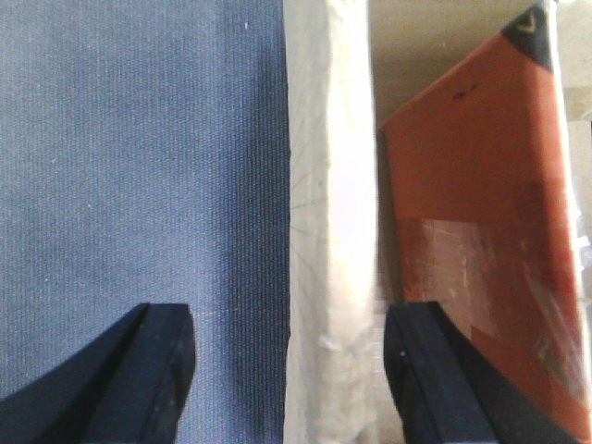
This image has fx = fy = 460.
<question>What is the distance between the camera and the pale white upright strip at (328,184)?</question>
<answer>95 mm from the camera.</answer>
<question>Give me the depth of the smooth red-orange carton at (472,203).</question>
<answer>149 mm from the camera.</answer>
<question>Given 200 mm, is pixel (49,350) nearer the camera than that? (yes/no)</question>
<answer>No.</answer>
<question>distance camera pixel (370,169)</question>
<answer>Somewhere near 93 mm.</answer>
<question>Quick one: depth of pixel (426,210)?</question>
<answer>It's 196 mm away.</answer>
